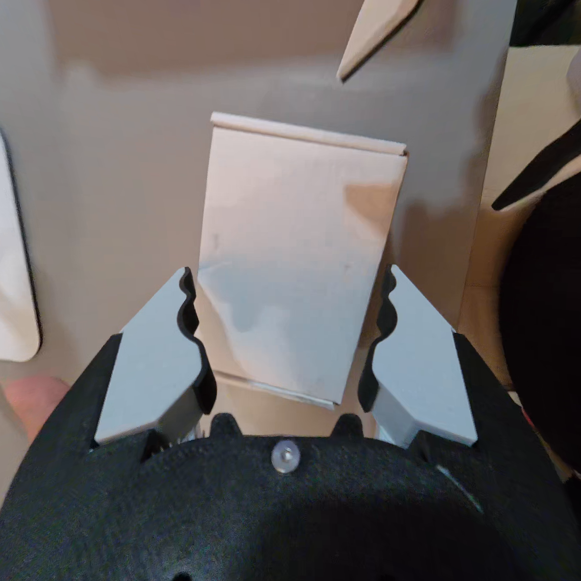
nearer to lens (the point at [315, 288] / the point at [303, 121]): The point at [315, 288]
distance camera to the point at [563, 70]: 21.1 centimeters
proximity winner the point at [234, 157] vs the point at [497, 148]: The point at [234, 157]
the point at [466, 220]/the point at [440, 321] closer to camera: The point at [440, 321]
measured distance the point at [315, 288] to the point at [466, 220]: 12.4 centimeters
